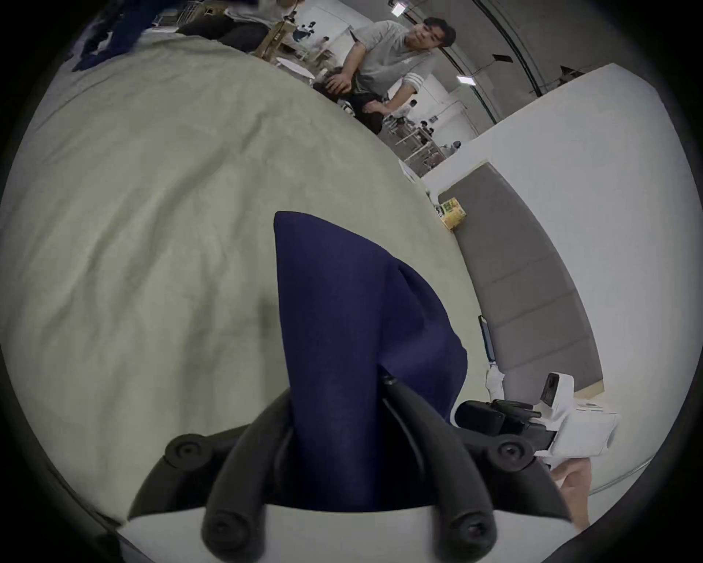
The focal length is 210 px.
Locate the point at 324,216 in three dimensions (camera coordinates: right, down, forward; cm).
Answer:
(-3.7, -8.8, 26.5)

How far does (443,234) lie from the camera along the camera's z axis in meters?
0.713

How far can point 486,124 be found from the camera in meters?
5.225

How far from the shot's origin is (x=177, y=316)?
10.9 cm

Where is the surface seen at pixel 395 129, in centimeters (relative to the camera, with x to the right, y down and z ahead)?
(132.7, -460.8, 511.9)

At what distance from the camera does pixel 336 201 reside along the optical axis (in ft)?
0.987

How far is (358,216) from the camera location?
32.6cm

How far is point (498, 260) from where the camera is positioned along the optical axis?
689mm

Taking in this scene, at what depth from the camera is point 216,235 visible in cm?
15.3

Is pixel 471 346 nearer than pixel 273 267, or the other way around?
pixel 273 267

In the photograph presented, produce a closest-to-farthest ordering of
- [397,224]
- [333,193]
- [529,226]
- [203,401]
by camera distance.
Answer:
[203,401] → [333,193] → [397,224] → [529,226]

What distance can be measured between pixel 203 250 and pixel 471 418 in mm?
317

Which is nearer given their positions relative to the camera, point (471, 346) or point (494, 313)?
point (471, 346)

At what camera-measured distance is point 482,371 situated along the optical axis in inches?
18.13

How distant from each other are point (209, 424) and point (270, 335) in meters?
0.084

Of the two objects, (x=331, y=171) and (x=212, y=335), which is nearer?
(x=212, y=335)

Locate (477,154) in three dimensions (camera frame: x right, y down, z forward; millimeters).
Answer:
(841, -856, 1060)

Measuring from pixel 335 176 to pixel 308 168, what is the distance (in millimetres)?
63

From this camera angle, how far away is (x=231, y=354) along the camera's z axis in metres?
0.127

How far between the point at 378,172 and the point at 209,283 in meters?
0.507

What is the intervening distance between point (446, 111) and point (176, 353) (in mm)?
9054

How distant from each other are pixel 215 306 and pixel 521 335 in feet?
2.622

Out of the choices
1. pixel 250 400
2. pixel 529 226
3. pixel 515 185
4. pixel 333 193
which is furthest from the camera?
pixel 515 185
